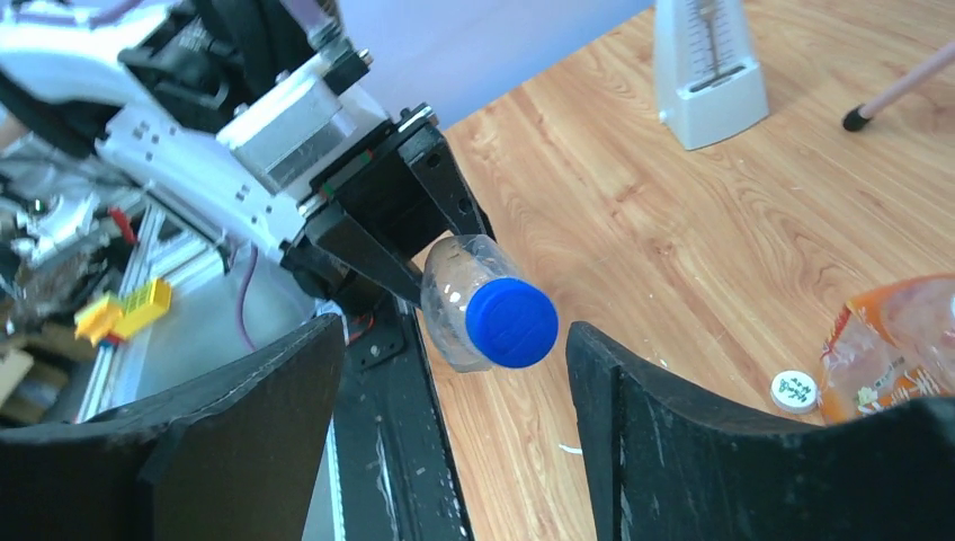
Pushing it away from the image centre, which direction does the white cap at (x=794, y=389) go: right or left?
right
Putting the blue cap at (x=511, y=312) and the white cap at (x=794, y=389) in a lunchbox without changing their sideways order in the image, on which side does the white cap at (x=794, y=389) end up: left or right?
right
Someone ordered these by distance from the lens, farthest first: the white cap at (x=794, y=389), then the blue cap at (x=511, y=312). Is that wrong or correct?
correct
